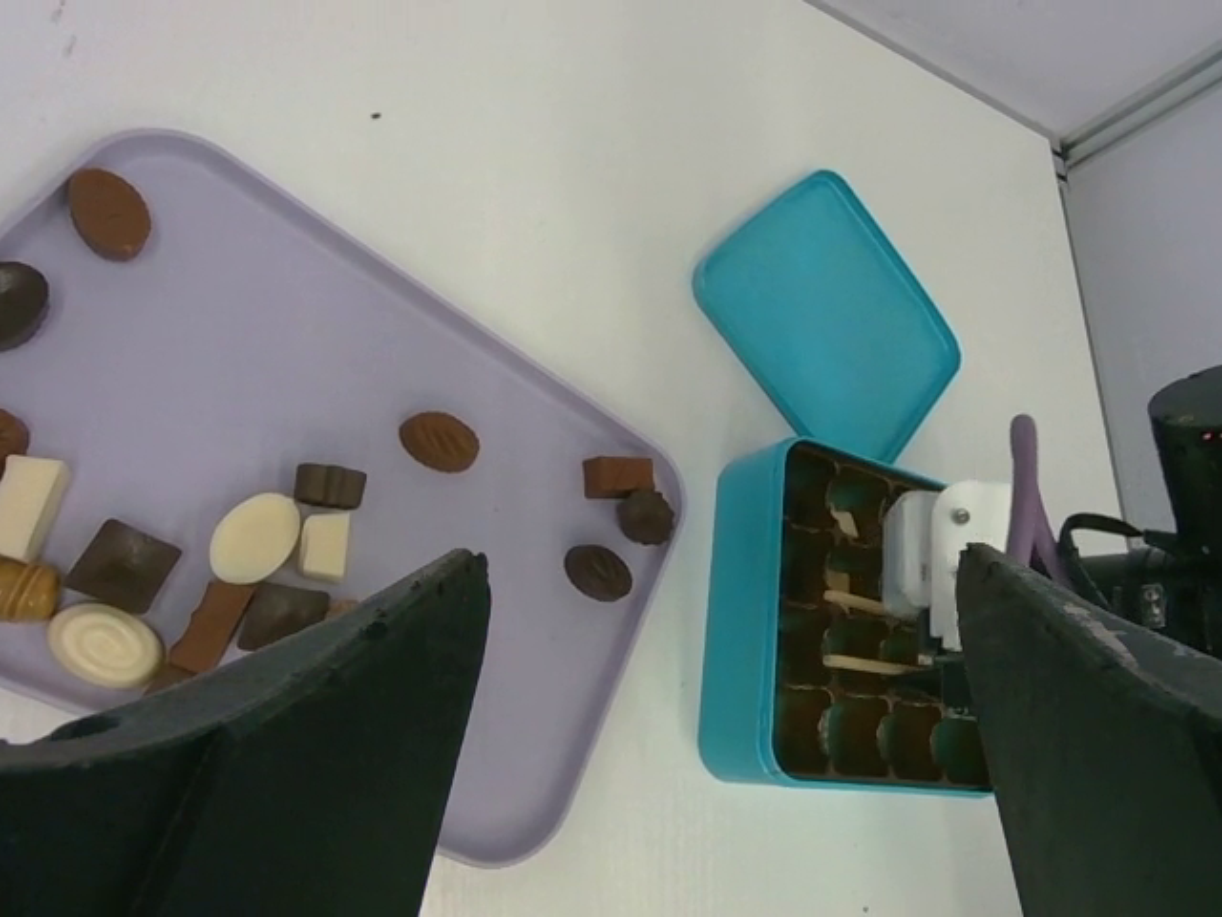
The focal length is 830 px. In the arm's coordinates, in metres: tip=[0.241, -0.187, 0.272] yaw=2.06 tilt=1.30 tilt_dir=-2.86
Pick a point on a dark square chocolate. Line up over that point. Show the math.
Dark square chocolate: at (125, 564)
Spot straight below the gripper: (369, 678)
Offset right in the image ≈ -0.092 m
Offset up in the image ≈ 0.033 m
Image right, in the arm's axes = (cos(yaw), sin(yaw)) = (cos(2.06), sin(2.06)) = (-0.470, 0.883)
Image up, in the arm's axes = (-sin(yaw), cos(yaw)) = (-0.883, -0.470)
Move = offset right · image right + offset up · image up = -0.092 · (-0.470, 0.883) + 0.033 · (-0.883, -0.470) = (0.014, -0.097) m
Target = tip + move = (0.241, -0.187) + (0.014, -0.097) = (0.255, -0.284) m
Length of the move = √(0.014² + (-0.097)²) = 0.098 m
Lined up before the move (within 0.02 m)? 0.098 ≥ 0.02, so no
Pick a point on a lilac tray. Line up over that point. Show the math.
Lilac tray: at (231, 358)
Spot straight below the gripper: (369, 678)
Offset right in the image ≈ -0.073 m
Offset up in the image ≈ 0.128 m
Image right, in the arm's axes = (cos(yaw), sin(yaw)) = (cos(2.06), sin(2.06)) = (-0.470, 0.883)
Image up, in the arm's axes = (-sin(yaw), cos(yaw)) = (-0.883, -0.470)
Move = offset right · image right + offset up · image up = -0.073 · (-0.470, 0.883) + 0.128 · (-0.883, -0.470) = (-0.079, -0.125) m
Target = tip + move = (0.241, -0.187) + (-0.079, -0.125) = (0.162, -0.312) m
Length of the move = √((-0.079)² + (-0.125)²) = 0.148 m
Lined up before the move (within 0.02 m)? 0.148 ≥ 0.02, so no
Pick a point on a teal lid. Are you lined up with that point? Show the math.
Teal lid: at (816, 304)
Spot straight below the gripper: (369, 678)
Offset right in the image ≈ 0.256 m
Offset up in the image ≈ 0.262 m
Image right, in the arm's axes = (cos(yaw), sin(yaw)) = (cos(2.06), sin(2.06)) = (-0.470, 0.883)
Image up, in the arm's axes = (-sin(yaw), cos(yaw)) = (-0.883, -0.470)
Move = offset right · image right + offset up · image up = 0.256 · (-0.470, 0.883) + 0.262 · (-0.883, -0.470) = (-0.352, 0.103) m
Target = tip + move = (0.241, -0.187) + (-0.352, 0.103) = (-0.111, -0.084) m
Length of the move = √((-0.352)² + 0.103²) = 0.367 m
Lined up (within 0.02 m)? 0.367 ≥ 0.02, so no
